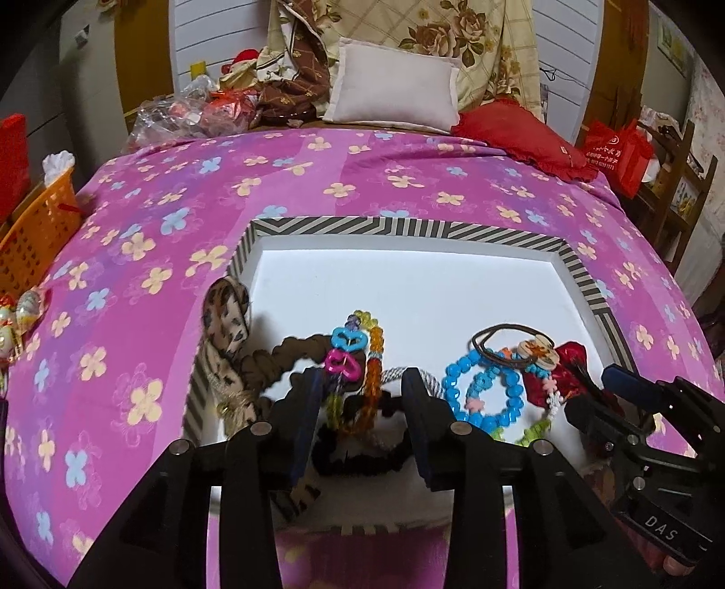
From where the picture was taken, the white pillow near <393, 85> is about 0.64m away.
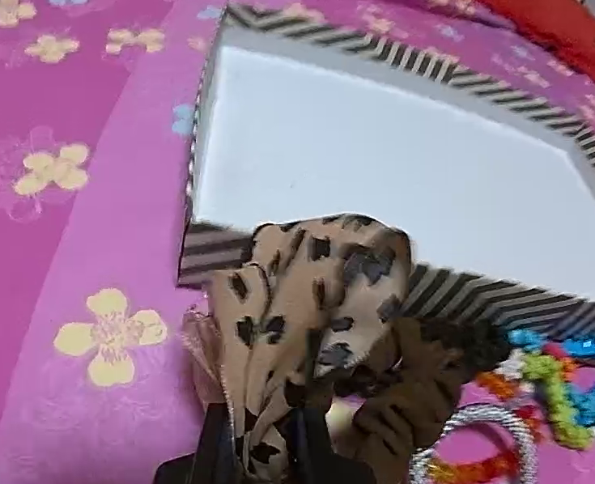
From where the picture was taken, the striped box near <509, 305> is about 0.21m away.
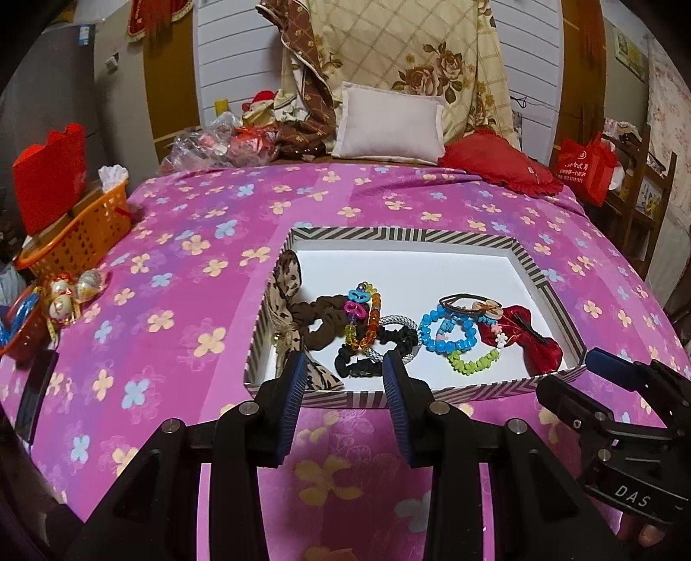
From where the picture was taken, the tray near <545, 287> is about 0.26m away.
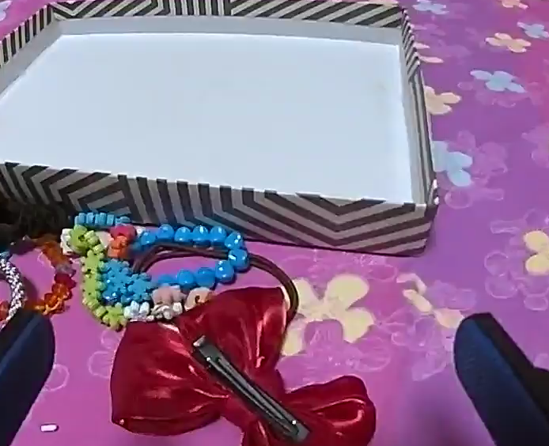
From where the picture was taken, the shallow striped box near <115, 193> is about 0.23m away.
